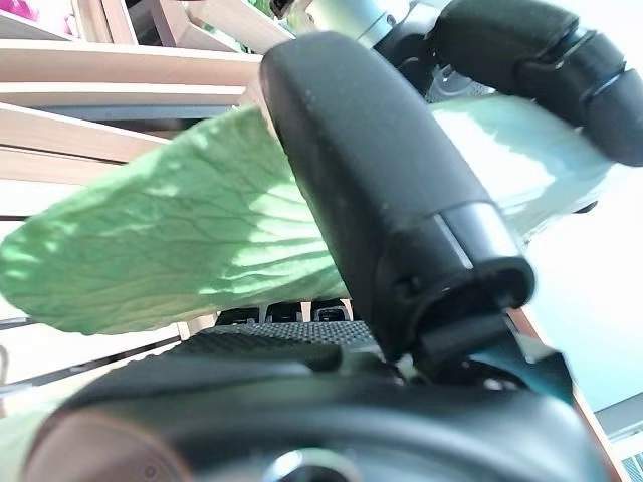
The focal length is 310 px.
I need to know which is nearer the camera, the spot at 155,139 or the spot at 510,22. the spot at 510,22
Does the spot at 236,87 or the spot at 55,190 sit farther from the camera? the spot at 236,87
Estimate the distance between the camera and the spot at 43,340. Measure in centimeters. approximately 32.0 centimeters
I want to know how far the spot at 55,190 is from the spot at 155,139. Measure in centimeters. approximately 14.8 centimeters
